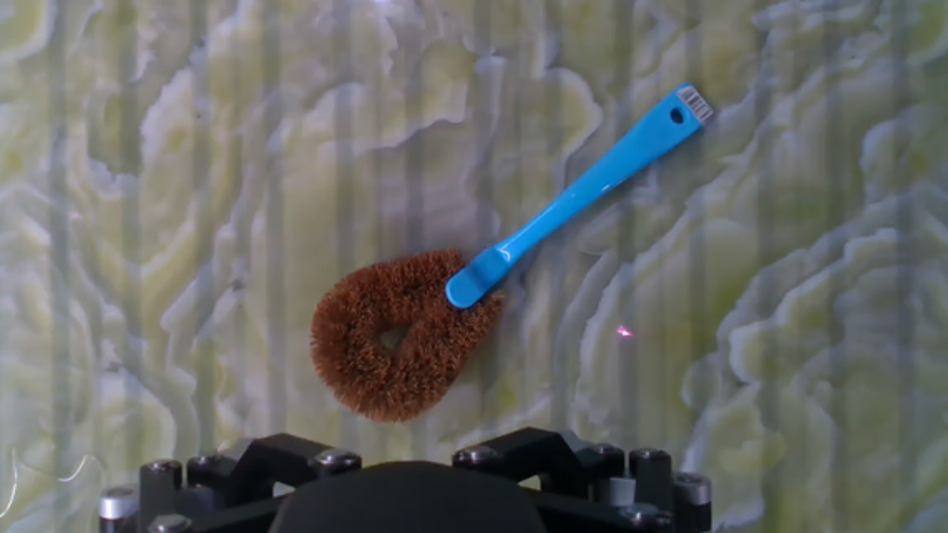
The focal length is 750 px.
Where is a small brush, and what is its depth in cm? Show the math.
Pixel: (679, 113)
Endpoints: (447, 296), (702, 98)
Span in pixels = √((702 - 447)² + (296 - 98)²) = 323 px
Actual span ≈ 18.1 cm
Depth = focal length × actual span / span in pixels = 750 × 18.1 / 323 = 42.0 cm
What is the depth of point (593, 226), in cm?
42.9
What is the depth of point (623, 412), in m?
0.43
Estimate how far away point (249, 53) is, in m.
0.42
